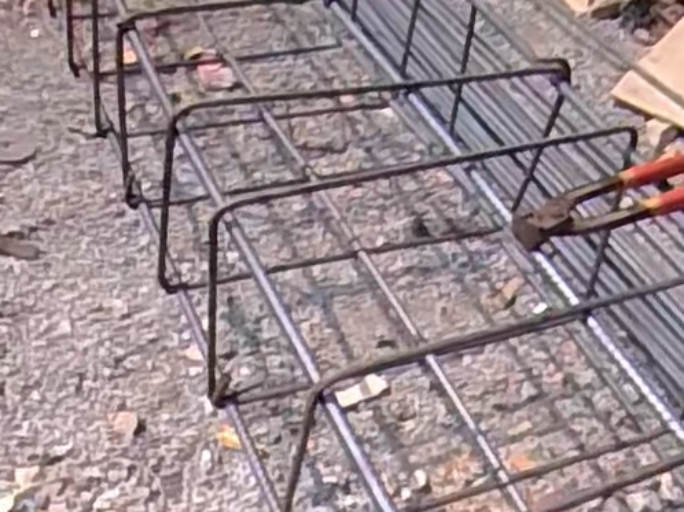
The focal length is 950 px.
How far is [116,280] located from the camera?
110.3 centimetres

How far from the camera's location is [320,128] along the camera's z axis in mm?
1346

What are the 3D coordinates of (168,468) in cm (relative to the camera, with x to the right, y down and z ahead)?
(-17.1, 20.9, 93.4)

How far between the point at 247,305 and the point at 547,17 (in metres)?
0.979

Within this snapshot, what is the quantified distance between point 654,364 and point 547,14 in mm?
883

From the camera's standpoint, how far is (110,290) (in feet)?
3.576

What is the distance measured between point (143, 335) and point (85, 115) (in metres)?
0.410

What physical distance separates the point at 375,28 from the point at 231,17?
0.961 ft

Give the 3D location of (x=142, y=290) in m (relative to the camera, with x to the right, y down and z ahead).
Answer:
(-0.229, 0.039, 1.085)

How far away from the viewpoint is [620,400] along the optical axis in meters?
1.068

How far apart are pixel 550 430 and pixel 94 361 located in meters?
0.494

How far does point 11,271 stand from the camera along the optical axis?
109.2 cm

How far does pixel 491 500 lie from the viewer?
0.956m

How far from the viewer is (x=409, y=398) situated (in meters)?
1.026

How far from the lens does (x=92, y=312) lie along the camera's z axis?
1.063 metres

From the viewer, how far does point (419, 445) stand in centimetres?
99.3

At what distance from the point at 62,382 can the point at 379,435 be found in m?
0.334

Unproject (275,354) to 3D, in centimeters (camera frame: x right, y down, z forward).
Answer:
(-7.4, 10.8, 104.4)
